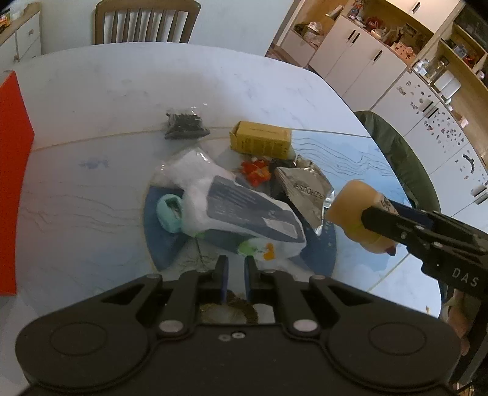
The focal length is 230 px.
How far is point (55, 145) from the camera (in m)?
0.21
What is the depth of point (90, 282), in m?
0.17
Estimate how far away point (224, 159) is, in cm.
28.9
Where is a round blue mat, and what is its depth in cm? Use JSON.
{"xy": [161, 240], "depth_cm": 21.3}
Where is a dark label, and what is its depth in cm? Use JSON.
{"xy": [244, 210], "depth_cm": 19.7}
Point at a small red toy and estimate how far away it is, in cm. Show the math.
Location: (256, 172)
Endpoints: (243, 175), (269, 170)
Span in pixels = sqrt((269 - 243)^2 + (175 - 170)^2) = 26 px
Physical span: about 3.4 cm
Depth = focal length * physical span / span in pixels = 230 * 3.4 / 26 = 30.1 cm
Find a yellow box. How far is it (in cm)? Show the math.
Location: (262, 138)
Endpoints: (229, 135), (291, 145)
Span in pixels = sqrt((291 - 229)^2 + (145 - 135)^2) = 63 px
Physical span: about 8.0 cm
Depth = focal length * physical span / span in pixels = 230 * 8.0 / 63 = 29.2 cm
